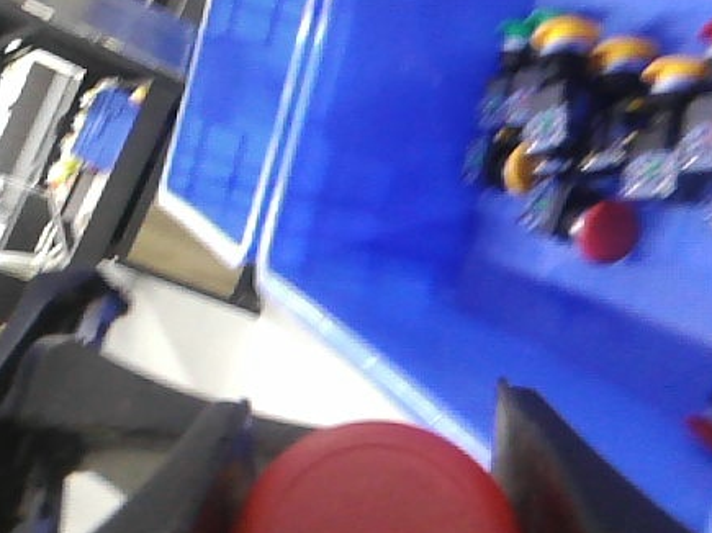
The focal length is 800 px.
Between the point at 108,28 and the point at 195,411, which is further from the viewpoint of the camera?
the point at 108,28

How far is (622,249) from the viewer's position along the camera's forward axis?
0.463 metres

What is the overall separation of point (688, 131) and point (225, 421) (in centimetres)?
37.1

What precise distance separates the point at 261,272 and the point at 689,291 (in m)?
0.282

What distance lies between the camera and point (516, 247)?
0.570 metres

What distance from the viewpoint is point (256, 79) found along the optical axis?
104.9 centimetres

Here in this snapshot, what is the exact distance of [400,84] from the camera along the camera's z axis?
587 mm

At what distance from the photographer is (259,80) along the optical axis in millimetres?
1050

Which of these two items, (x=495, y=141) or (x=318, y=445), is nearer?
(x=318, y=445)

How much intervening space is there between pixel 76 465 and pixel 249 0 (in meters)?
0.920

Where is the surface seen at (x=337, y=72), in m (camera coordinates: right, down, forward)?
(-0.013, -0.138, 0.567)

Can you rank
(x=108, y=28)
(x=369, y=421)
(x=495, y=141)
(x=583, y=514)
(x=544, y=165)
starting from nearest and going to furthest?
(x=583, y=514) < (x=369, y=421) < (x=544, y=165) < (x=495, y=141) < (x=108, y=28)

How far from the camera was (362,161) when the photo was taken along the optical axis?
58.7cm

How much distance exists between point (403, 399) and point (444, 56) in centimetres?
32.4

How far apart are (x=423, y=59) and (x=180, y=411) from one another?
0.461 meters

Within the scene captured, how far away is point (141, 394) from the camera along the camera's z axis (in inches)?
7.10

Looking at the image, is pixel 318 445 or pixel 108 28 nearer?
pixel 318 445

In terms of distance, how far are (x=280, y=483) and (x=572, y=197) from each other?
43.0 centimetres

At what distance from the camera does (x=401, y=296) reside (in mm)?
605

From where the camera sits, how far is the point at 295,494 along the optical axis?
95 millimetres

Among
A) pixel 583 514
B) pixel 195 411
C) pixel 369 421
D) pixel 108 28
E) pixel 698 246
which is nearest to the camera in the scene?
pixel 583 514

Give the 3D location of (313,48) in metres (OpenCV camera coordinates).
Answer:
(-0.030, -0.156, 0.567)

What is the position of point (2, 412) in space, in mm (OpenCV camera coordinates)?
(-79, 33, 183)
